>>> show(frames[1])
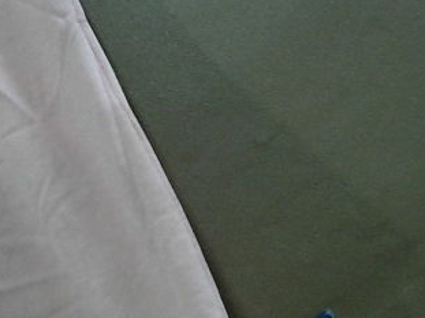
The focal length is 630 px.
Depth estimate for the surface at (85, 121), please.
About 0.210 m
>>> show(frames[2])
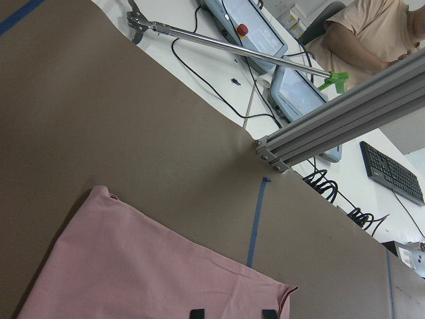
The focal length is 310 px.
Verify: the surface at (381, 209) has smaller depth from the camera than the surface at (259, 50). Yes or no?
No
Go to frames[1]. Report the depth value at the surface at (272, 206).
About 0.198 m
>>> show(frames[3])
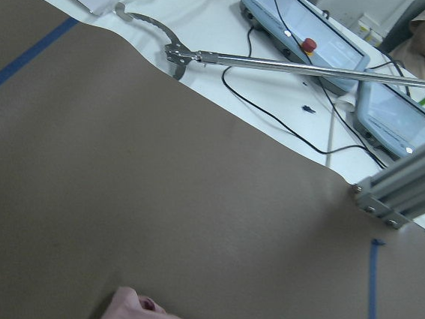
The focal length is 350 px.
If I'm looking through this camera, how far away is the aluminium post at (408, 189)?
About 0.363 m
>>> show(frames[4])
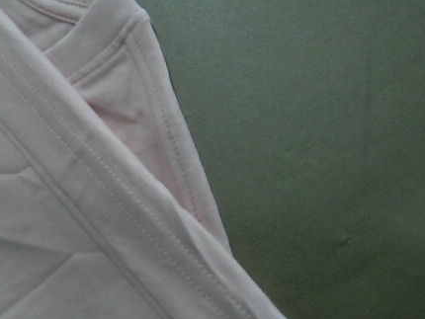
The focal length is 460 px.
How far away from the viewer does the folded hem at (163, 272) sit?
About 0.156 m
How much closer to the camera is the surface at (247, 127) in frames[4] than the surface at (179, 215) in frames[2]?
0.218 m
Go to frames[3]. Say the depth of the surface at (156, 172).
About 0.308 m
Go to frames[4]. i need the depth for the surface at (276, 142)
About 0.162 m
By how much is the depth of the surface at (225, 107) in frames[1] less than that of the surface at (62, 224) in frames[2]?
0.091 m
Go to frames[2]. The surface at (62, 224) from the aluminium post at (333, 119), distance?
About 0.363 m
